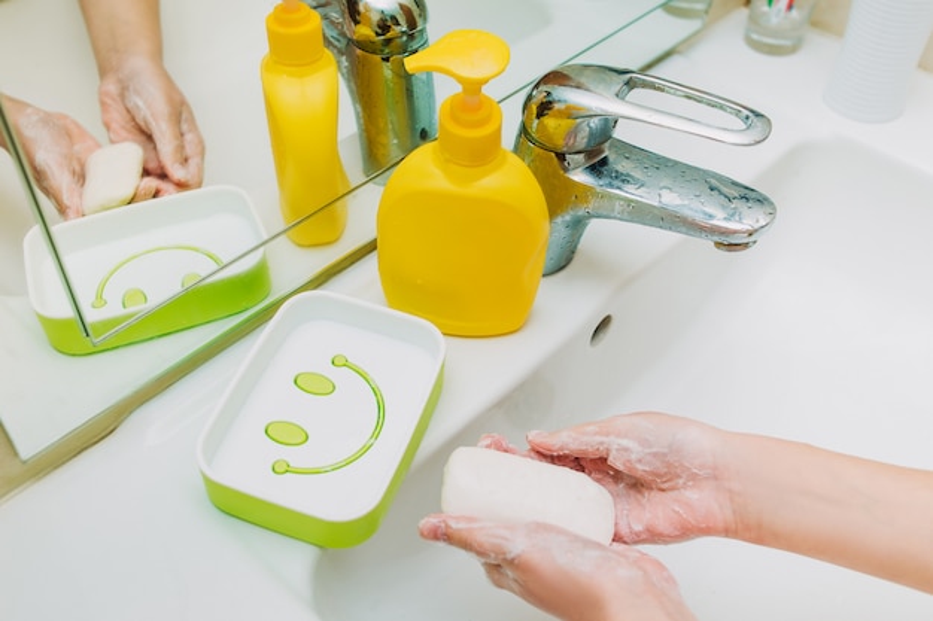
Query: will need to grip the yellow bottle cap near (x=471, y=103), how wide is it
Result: Approximately 4.7 centimeters
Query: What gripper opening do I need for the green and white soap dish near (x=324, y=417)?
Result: Approximately 10.1 centimeters
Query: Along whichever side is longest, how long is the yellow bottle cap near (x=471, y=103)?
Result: Approximately 6.6 centimeters
